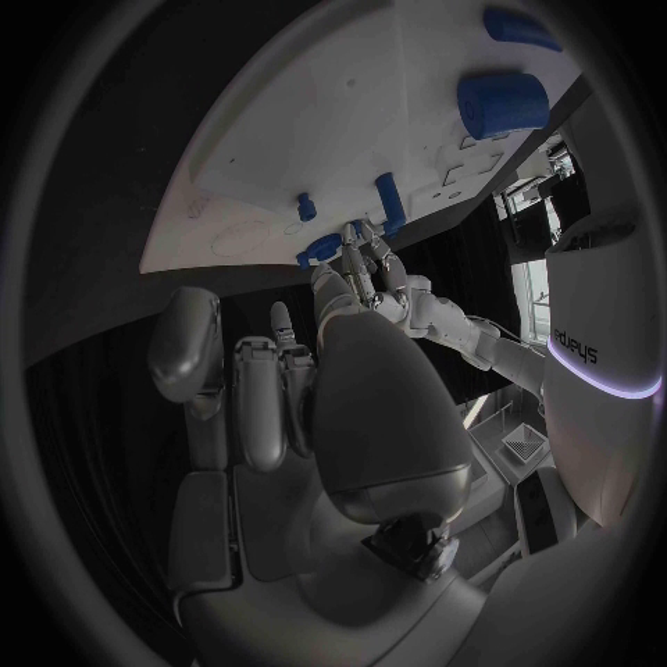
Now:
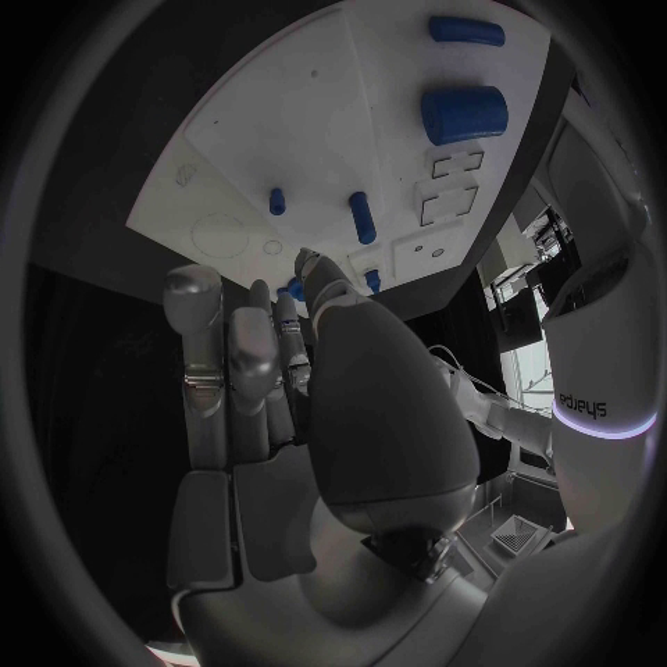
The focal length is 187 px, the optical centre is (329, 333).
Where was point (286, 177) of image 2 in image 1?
[313, 180]
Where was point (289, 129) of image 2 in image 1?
[318, 141]
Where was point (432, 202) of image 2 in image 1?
[457, 169]
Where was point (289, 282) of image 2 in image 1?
[309, 247]
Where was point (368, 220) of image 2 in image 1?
[399, 206]
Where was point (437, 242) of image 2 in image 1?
[454, 188]
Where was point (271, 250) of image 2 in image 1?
[292, 231]
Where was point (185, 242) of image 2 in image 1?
[204, 256]
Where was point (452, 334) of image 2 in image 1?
[463, 245]
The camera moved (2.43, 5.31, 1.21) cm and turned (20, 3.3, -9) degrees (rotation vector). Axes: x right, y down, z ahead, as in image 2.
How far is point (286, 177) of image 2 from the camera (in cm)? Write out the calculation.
Match in image 1: (313, 180)
Lens distortion: too large to triangulate
Depth by eye ≈ 12.1 cm
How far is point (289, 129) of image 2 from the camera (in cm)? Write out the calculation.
Match in image 1: (318, 141)
Lens distortion: too large to triangulate
Depth by eye ≈ 9.0 cm
